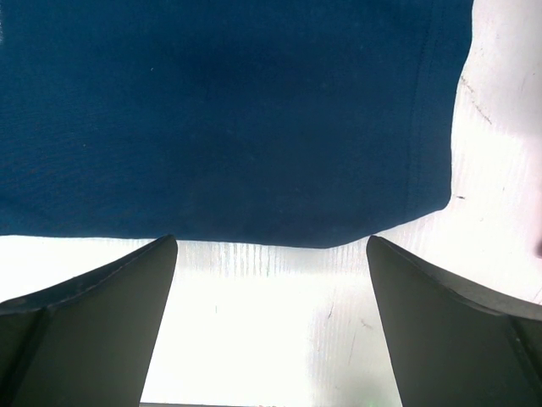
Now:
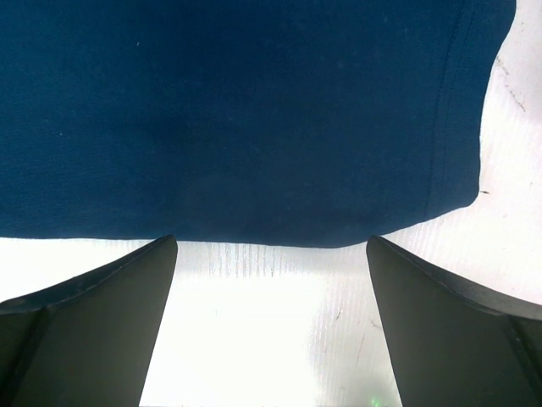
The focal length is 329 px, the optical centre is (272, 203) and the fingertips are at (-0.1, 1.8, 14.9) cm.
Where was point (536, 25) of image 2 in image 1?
[494, 51]
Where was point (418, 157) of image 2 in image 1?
[395, 165]
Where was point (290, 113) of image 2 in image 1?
[281, 126]
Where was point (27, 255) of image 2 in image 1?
[49, 253]
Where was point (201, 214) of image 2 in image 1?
[203, 216]
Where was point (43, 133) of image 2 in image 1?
[70, 144]
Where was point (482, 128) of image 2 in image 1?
[453, 139]
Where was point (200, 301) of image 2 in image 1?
[201, 298]
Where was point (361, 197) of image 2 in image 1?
[346, 201]
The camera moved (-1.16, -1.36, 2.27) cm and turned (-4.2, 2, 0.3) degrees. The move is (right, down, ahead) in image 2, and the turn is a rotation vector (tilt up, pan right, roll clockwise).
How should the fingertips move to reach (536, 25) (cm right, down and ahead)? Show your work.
Same point in image 1: (494, 51)
Lens distortion: small
Corrected for the turn = (494, 51) rotated by (4.2, -2, -0.3) degrees = (485, 23)
Shift in x = 485 − 536 = -51 px
Pixels from centre = 485 − 272 = 213 px
Depth = (focal length × move right − pixels from centre × move ahead) ÷ shift = (329 × (-1.16) − 213 × 2.27) ÷ (-51) = (-381.64 − 483.51) ÷ (-51) = -865.15 ÷ (-51) = 17.0 cm
Right of the camera ≈ 14.0 cm
Down from the camera ≈ -9.3 cm
From the fingertips = (right, down, depth) − fingertips = (14.0, -9.3, 17.0) − (-0.1, 1.8, 14.9) = (14.1, -11.1, 2.1) cm
Would the fingertips close on that exact spot? no
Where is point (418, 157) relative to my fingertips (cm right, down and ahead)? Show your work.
Same point in image 1: (395, 165)
Lens distortion: small
Corrected for the turn = (395, 165) rotated by (4.2, -2, -0.3) degrees = (383, 140)
Shift in x = 383 − 418 = -35 px
Pixels from centre = 383 − 272 = 111 px
Depth = (focal length × move right − pixels from centre × move ahead) ÷ shift = (329 × (-1.16) − 111 × 2.27) ÷ (-35) = (-381.64 − 251.97) ÷ (-35) = -633.61 ÷ (-35) = 18.1 cm
Right of the camera = (x − centre x) × depth ÷ focal length = (418 − 272) × 18.1 ÷ 329 = 8.0 cm
Down from the camera = (y − centre y) × depth ÷ focal length = (157 − 203) × 18.1 ÷ 329 = -2.5 cm
From the fingertips = (right, down, depth) − fingertips = (8.0, -2.5, 18.1) − (-0.1, 1.8, 14.9) = (8.1, -4.3, 3.2) cm
Would the fingertips close on that exact spot? no
